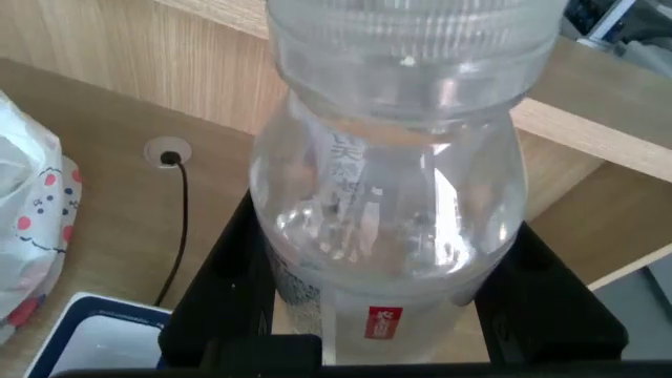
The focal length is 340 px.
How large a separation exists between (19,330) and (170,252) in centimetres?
13.4

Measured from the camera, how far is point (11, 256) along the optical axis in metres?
0.30

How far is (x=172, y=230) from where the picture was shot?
391 mm

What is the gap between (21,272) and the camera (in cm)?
30.1

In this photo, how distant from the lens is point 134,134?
0.45 meters

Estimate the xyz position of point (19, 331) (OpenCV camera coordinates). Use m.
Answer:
(-0.271, 0.124, 0.291)

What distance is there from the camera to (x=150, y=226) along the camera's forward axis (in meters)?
0.39

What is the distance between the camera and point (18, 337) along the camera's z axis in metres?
0.29

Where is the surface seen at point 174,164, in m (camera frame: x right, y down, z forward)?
(-0.208, -0.031, 0.444)

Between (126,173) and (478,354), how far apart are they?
0.49 meters

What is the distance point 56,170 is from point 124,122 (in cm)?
12.1

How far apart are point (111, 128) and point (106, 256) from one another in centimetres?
18.0

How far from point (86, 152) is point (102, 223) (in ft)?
0.34

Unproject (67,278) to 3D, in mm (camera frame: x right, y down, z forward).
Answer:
(-258, 88, 326)

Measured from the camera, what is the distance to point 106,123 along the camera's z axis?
44.0 centimetres

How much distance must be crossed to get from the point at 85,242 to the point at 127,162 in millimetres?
113

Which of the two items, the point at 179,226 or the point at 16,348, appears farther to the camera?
the point at 179,226

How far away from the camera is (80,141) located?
0.41 meters

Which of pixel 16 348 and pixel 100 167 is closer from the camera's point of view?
pixel 16 348

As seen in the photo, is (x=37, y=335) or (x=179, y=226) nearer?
(x=37, y=335)

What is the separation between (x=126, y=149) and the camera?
16.94 inches
